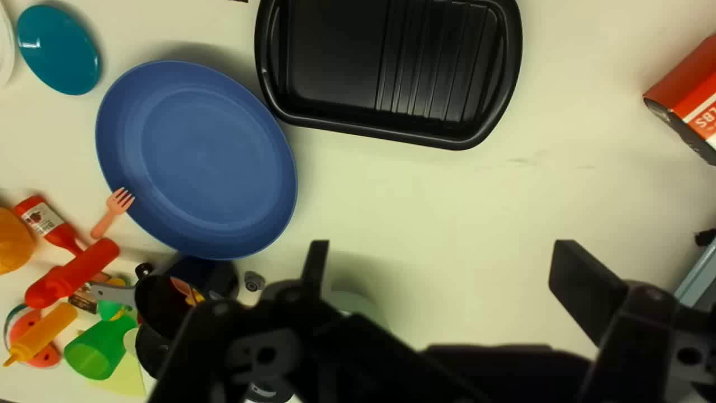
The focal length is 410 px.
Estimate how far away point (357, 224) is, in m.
0.519
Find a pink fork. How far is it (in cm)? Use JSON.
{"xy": [120, 200], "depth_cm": 51.8}
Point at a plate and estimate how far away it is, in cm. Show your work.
Pixel: (194, 150)
Edges: (124, 73), (267, 245)
Apparent size = √((267 - 124)² + (245 - 73)²) = 224 px
Real size ≈ 25.0 cm
Depth = focal length · real size / apparent size = 410 · 25.0 / 224 = 45.8 cm
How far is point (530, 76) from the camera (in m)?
0.407
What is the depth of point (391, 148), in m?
0.465
